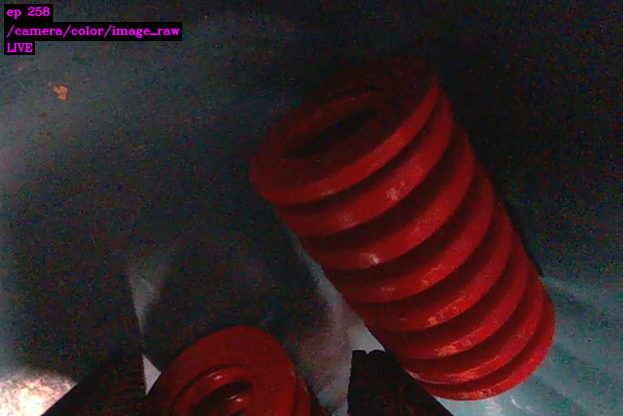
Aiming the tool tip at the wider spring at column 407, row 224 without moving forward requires 2.1 cm to the right and 4.0 cm up.
